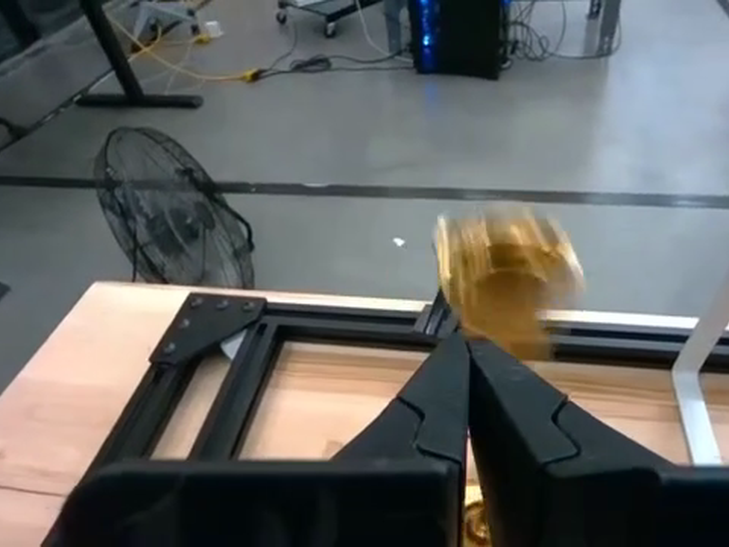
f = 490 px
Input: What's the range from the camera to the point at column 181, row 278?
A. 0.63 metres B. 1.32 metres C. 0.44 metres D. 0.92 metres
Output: B
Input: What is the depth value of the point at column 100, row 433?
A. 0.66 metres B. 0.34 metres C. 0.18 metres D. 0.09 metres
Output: B
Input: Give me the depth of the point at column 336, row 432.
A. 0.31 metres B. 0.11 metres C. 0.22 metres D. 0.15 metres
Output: A
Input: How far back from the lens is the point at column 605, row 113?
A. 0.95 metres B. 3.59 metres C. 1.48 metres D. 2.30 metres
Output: D
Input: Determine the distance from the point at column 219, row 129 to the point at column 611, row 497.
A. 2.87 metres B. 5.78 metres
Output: A
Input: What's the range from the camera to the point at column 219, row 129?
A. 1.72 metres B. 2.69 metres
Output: B
